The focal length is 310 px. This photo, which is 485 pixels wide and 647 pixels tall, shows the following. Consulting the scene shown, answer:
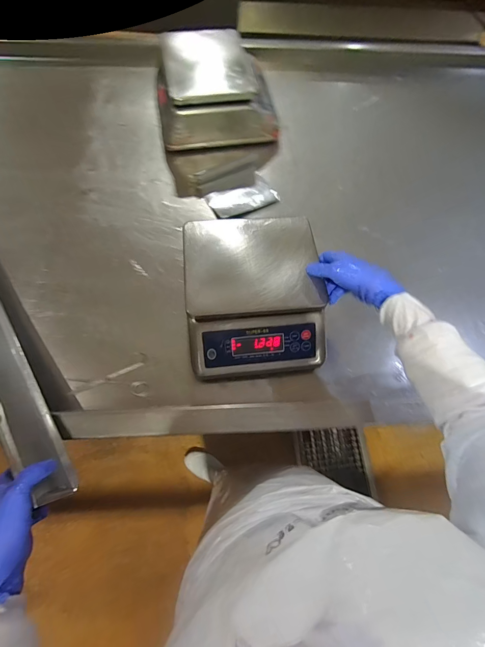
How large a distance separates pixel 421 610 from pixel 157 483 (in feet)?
3.936

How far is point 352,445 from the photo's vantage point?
128.5cm

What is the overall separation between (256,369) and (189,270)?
0.195m

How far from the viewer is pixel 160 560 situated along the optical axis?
1.016 m

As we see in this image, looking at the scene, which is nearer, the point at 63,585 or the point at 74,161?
the point at 74,161

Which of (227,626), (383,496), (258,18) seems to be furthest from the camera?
(258,18)

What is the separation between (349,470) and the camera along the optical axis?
4.100 ft

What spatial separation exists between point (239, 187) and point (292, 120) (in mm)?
260

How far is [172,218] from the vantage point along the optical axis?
0.684m

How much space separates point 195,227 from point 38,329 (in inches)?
13.13

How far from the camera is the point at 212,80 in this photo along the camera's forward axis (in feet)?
2.285

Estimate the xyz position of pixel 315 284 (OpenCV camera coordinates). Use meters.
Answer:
(0.117, -0.064, 0.504)

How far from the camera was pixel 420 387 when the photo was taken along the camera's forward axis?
1.271 ft

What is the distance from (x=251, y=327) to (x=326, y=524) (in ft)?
1.081

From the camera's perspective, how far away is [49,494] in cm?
38.3

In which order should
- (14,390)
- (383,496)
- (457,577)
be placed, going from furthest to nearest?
(383,496) → (14,390) → (457,577)

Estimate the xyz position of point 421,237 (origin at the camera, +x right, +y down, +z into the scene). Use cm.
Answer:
(39.2, -18.9, 68.4)

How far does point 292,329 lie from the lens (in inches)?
20.01

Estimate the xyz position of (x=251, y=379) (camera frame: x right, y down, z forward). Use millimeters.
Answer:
(16, 98, 547)

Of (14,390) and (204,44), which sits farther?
(204,44)

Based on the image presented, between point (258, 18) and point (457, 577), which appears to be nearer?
point (457, 577)

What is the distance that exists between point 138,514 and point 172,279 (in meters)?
0.916

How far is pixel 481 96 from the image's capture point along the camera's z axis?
38.77 inches
